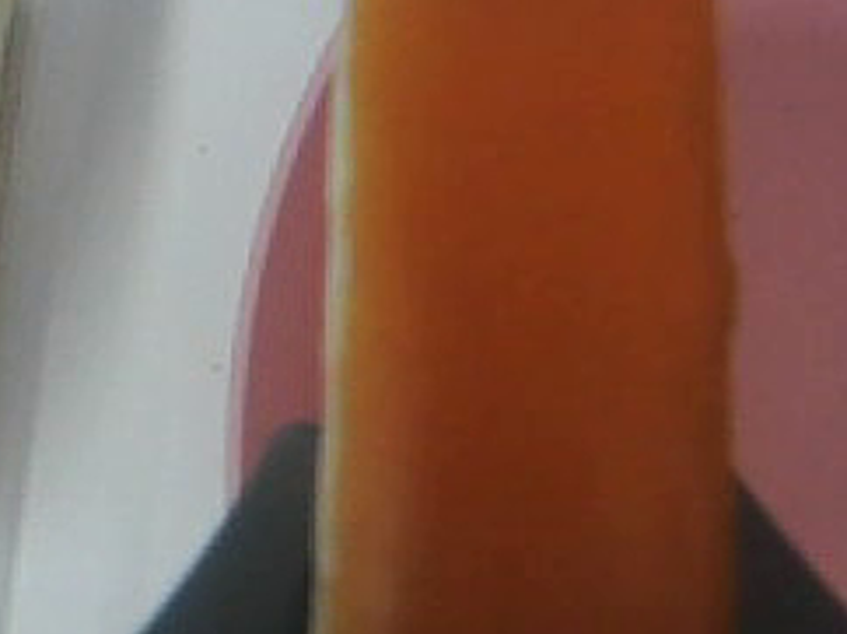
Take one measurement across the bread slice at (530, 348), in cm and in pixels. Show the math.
Physical size: about 1.8 cm
Edges: (332, 344), (727, 353)
Apparent size = sqrt((727 - 332)^2 + (353 - 344)^2) = 395 px
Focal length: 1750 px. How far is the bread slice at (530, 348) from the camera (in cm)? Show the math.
Depth = focal length * physical size / apparent size = 1750 * 1.8 / 395 = 8.0 cm
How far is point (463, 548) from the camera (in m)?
0.077
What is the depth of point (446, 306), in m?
0.079
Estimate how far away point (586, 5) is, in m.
0.084
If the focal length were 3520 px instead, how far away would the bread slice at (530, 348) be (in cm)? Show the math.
Depth = focal length * physical size / apparent size = 3520 * 1.8 / 395 = 16.0 cm
